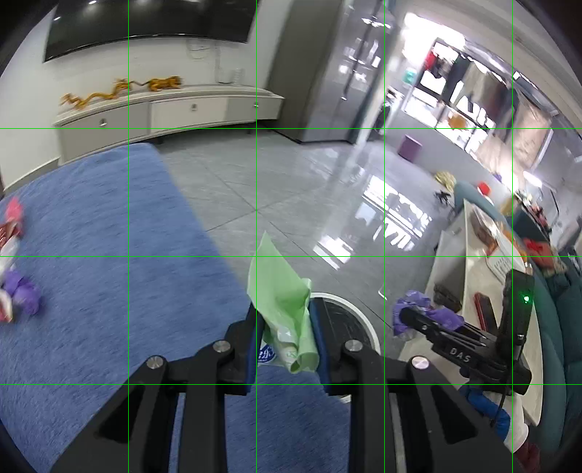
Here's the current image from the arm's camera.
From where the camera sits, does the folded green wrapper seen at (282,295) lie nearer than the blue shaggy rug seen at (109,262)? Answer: yes
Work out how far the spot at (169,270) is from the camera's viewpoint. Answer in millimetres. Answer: roughly 202 mm
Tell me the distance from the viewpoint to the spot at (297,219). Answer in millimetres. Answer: roughly 1106 mm
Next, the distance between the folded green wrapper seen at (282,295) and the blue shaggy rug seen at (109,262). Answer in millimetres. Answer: roughly 200 mm
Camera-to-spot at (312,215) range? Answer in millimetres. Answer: roughly 1164 mm
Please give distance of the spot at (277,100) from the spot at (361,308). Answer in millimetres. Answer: roughly 1832 mm
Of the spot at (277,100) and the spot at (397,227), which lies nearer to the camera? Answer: the spot at (397,227)
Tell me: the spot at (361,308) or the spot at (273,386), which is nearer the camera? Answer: the spot at (273,386)
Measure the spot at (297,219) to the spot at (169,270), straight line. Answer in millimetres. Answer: roughly 932 mm
